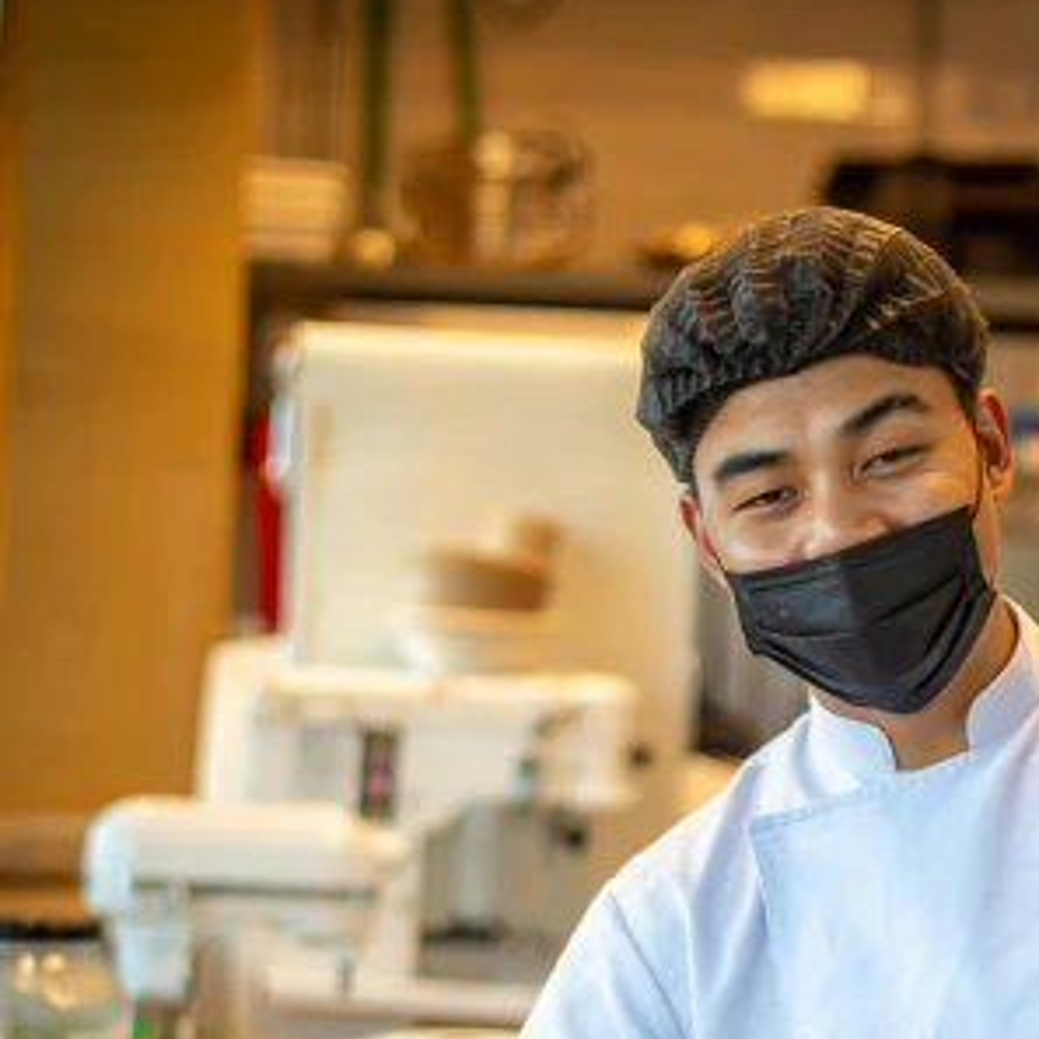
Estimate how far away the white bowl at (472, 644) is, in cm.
337.1
